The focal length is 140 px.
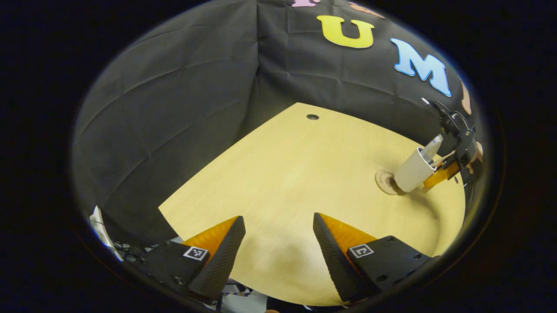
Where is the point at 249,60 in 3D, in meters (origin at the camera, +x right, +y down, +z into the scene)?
(-0.189, -0.731, 0.678)

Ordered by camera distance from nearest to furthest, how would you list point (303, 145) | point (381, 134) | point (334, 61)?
point (303, 145) < point (381, 134) < point (334, 61)

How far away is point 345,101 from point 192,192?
0.870 metres

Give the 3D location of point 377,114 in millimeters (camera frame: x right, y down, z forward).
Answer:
(566, -280, 604)

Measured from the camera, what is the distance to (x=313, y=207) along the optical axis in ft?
0.876

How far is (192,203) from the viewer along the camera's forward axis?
262mm

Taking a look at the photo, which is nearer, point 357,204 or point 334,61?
point 357,204

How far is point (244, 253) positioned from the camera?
0.187 metres

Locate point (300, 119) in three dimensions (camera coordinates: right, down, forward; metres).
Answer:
(0.095, -0.186, 0.564)

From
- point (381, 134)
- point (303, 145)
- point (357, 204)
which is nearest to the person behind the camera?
point (357, 204)

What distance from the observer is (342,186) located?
12.00 inches

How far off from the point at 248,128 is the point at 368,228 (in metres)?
0.978

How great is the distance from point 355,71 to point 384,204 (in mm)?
761

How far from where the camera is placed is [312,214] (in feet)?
0.832

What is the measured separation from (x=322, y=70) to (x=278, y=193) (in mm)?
804

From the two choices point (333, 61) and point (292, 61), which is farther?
point (292, 61)

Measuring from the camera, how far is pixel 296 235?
219mm

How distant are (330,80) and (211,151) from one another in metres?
0.865

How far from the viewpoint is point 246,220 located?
0.799 ft

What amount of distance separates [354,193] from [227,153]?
37.1 centimetres

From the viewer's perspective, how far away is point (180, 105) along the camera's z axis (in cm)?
47.1

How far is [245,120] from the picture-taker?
0.924m
